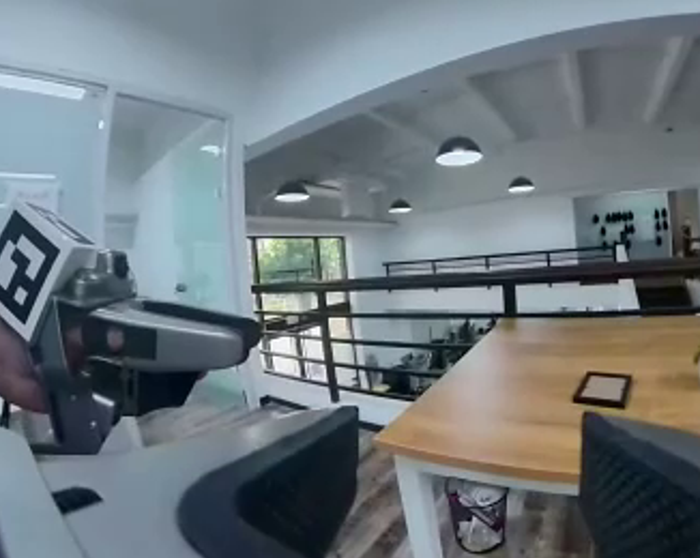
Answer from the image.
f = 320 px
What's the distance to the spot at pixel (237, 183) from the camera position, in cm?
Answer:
262.1 cm.
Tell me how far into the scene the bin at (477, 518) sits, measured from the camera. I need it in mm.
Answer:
983 mm.
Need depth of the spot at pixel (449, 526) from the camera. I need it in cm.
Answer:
112.3 cm.
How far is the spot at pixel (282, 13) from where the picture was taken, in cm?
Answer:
239.4 cm.
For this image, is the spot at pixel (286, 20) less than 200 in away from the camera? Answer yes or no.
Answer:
Yes.
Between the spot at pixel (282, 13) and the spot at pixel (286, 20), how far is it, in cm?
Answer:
11.6 cm.
